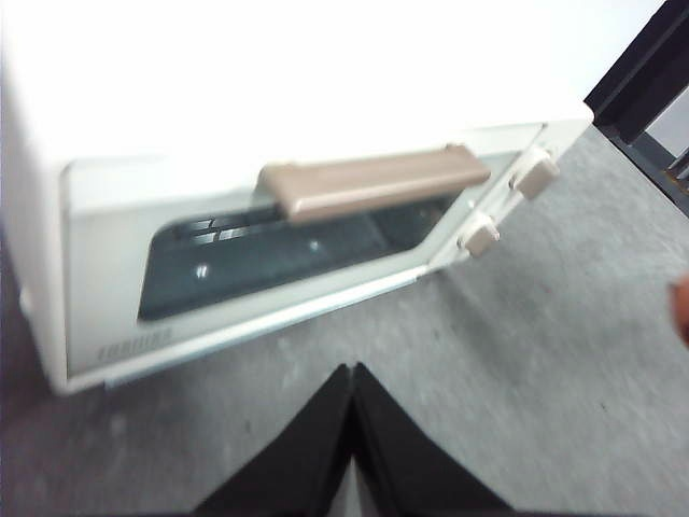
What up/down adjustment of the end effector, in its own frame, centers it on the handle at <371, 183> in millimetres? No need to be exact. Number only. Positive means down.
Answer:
-24
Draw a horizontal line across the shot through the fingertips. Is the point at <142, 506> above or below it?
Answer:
below
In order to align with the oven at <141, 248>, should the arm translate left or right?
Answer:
left
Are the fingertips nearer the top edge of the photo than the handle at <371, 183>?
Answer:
no
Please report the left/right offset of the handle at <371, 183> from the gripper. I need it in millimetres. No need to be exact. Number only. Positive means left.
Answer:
-8
